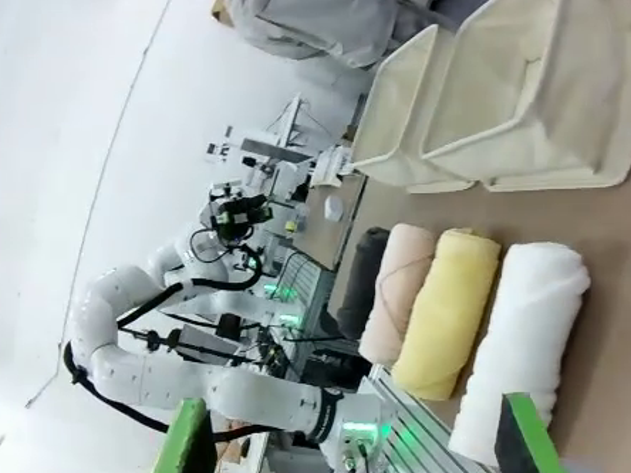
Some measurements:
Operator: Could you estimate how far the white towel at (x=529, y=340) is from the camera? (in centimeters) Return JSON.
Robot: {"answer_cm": 41.8}
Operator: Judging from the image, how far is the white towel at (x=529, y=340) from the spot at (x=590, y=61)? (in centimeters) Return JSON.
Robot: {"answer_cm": 26.7}
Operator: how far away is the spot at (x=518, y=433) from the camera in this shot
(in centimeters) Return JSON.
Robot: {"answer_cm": 11.0}
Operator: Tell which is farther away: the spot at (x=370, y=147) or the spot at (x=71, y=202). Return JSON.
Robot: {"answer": "spot at (x=71, y=202)"}
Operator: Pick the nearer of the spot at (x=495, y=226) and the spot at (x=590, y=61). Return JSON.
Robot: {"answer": "spot at (x=590, y=61)"}
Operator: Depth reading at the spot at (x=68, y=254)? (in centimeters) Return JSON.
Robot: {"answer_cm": 459.5}
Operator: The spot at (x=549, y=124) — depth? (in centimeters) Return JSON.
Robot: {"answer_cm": 41.6}
